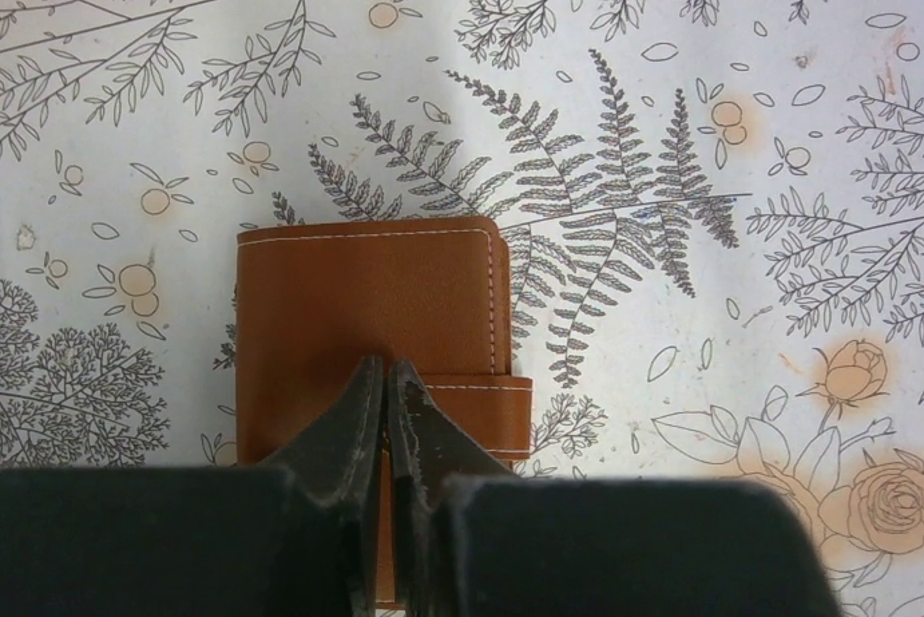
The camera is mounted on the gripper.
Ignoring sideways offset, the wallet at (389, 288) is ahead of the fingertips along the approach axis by 1.7 centimeters.
